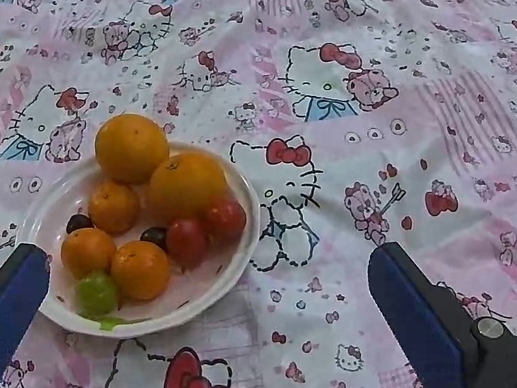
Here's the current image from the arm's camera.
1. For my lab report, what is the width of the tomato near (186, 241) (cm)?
To grasp the tomato near (186, 241), the gripper must open about 3.1 cm.
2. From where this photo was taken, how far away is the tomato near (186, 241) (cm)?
Relative to the camera, the tomato near (186, 241) sits at a depth of 26.9 cm.
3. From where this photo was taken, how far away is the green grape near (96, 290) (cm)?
From the lens, the green grape near (96, 290) is about 24.4 cm away.
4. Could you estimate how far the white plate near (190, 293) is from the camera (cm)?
The camera is separated from the white plate near (190, 293) by 25.5 cm.
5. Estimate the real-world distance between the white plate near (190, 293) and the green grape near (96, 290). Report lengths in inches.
A string stretched from the white plate near (190, 293) to the green grape near (96, 290) would measure 2.6 in.
